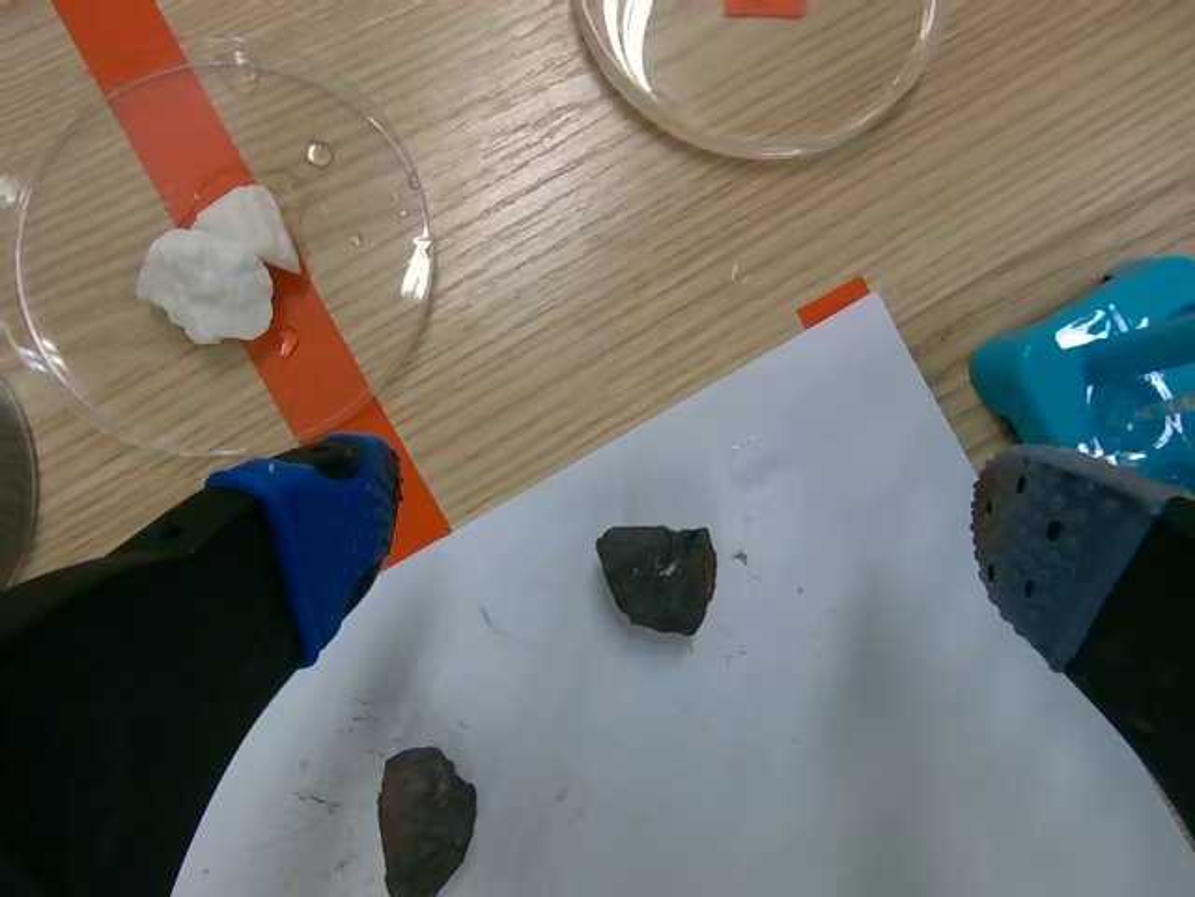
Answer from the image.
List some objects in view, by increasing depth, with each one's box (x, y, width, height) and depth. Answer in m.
- dark rock: [379, 748, 97, 149], 0.143 m
- white rock: [136, 230, 137, 114], 0.150 m
- dark rock: [596, 527, 121, 108], 0.150 m
- white rock: [192, 185, 109, 88], 0.152 m
- round metal object: [0, 381, 37, 206], 0.155 m
- orange tape strip: [54, 0, 396, 566], 0.164 m
- clear petri dish: [7, 39, 426, 417], 0.167 m
- white paper sheet: [176, 297, 1019, 600], 0.170 m
- clear petri dish: [573, 0, 374, 159], 0.177 m
- orange tape strip: [797, 278, 75, 51], 0.178 m

